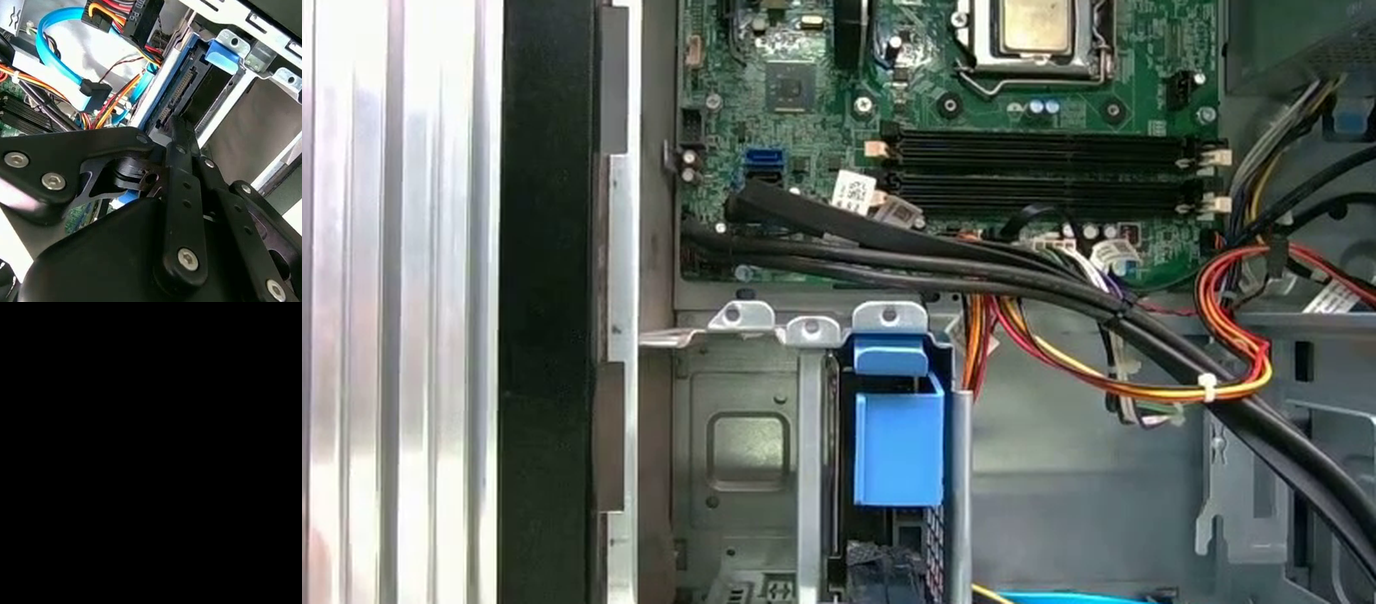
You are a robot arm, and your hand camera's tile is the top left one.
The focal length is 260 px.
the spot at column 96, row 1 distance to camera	4.8 in
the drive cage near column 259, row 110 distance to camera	9.0 in
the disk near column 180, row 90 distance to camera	5.7 in
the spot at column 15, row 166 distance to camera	2.9 in
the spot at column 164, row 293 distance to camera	2.4 in
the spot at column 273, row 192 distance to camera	5.7 in
